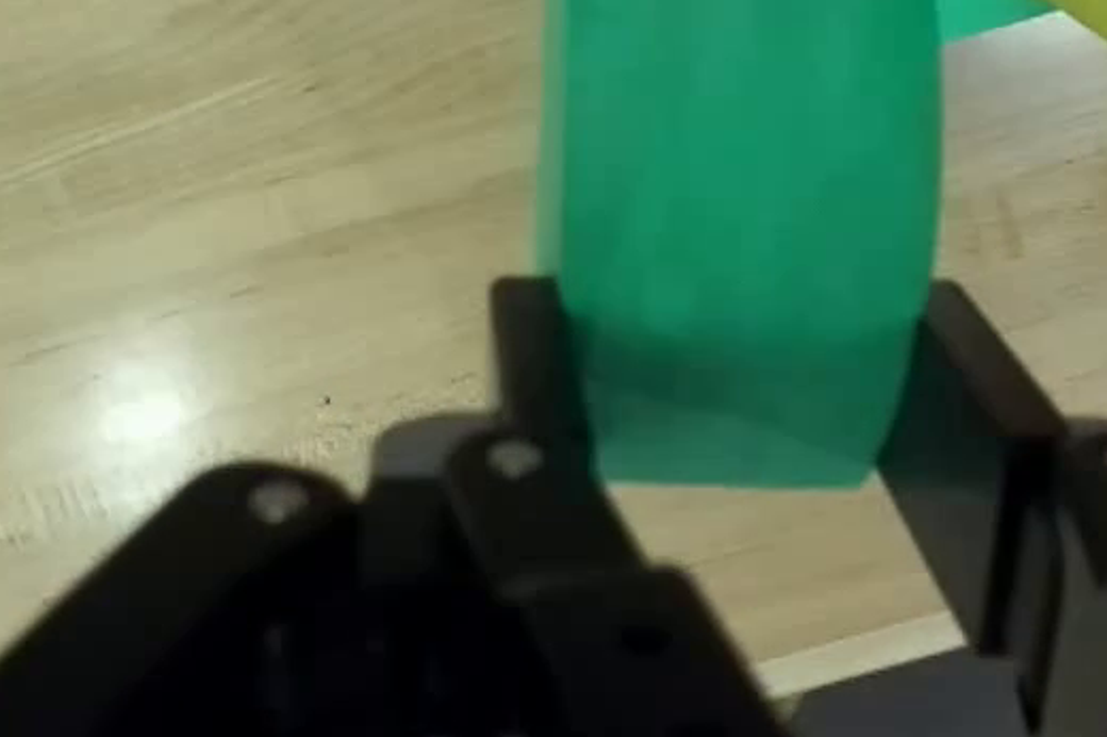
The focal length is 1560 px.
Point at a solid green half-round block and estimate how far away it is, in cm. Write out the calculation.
Location: (739, 158)
Edges: (542, 146), (940, 158)
Apparent size = √((940 - 542)² + (158 - 146)²) = 398 px
Actual size ≈ 4.0 cm
Distance = focal length × actual size / apparent size = 1560 × 4.0 / 398 = 15.7 cm
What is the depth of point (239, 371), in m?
0.527
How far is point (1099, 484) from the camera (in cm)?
12.4
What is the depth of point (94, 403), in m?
0.529
